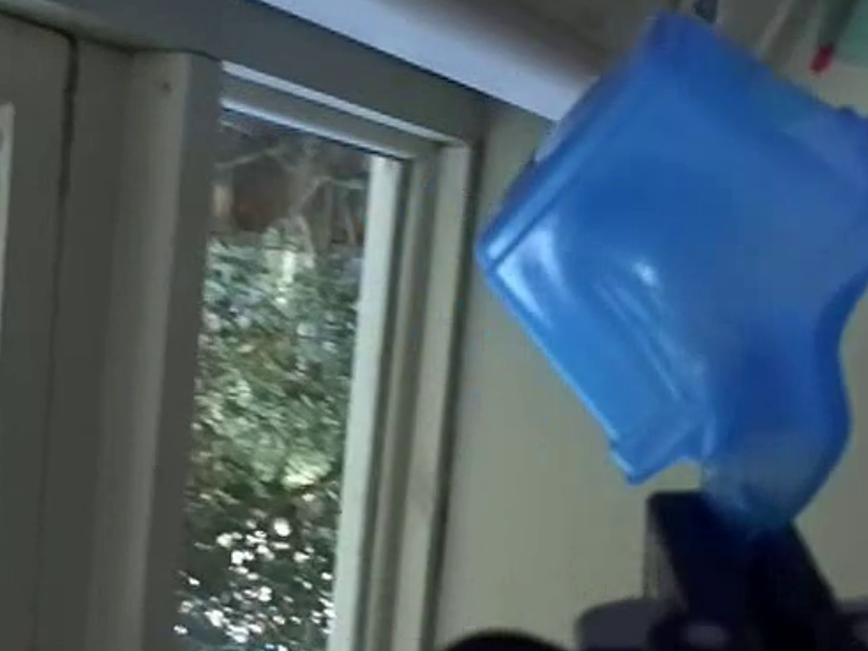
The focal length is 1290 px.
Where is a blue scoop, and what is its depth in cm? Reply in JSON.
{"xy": [694, 237], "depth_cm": 15.4}
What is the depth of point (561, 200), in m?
0.158
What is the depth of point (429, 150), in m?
1.118
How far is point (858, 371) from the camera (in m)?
1.023
